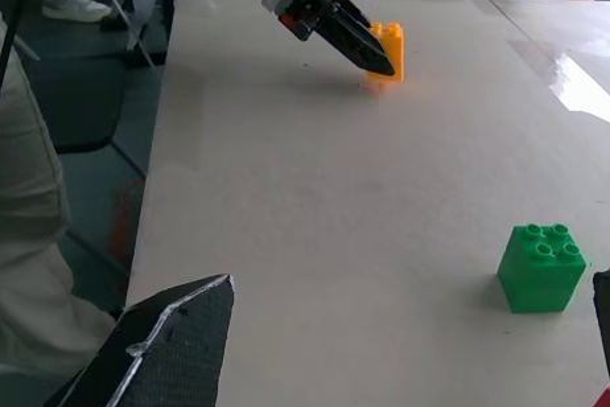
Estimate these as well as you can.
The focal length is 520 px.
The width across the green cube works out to 1.7 inches.
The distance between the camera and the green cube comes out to 9.6 inches.
